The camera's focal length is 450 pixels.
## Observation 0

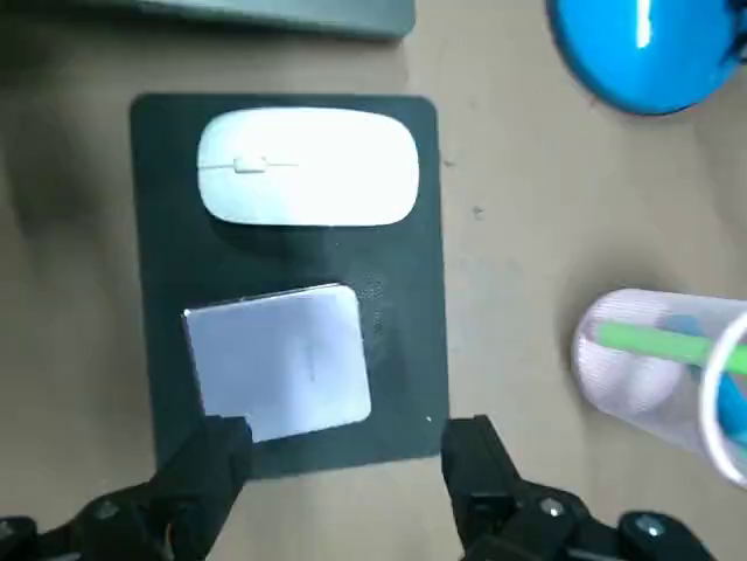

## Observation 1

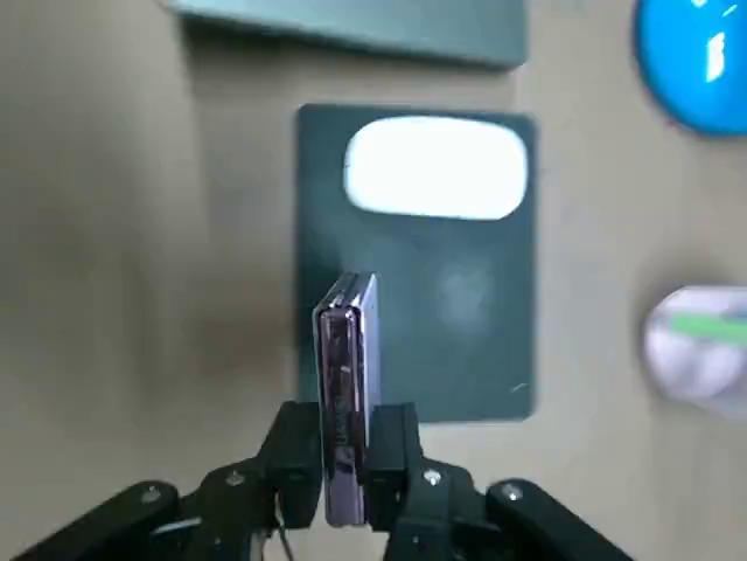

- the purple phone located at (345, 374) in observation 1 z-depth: 12.1 centimeters
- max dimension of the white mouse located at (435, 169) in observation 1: 11.8 centimeters
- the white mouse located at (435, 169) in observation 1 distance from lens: 28.0 centimeters
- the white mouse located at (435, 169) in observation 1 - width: 6.2 centimeters
